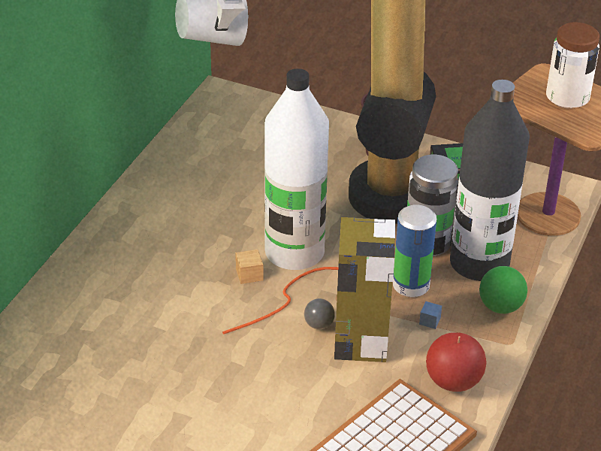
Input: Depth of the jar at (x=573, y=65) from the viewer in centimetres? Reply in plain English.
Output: The jar at (x=573, y=65) sits about 191 cm away.
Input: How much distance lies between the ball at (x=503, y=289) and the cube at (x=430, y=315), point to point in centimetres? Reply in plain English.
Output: roughly 11 cm
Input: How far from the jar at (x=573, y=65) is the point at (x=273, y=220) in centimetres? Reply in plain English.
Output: It comes to 47 cm.
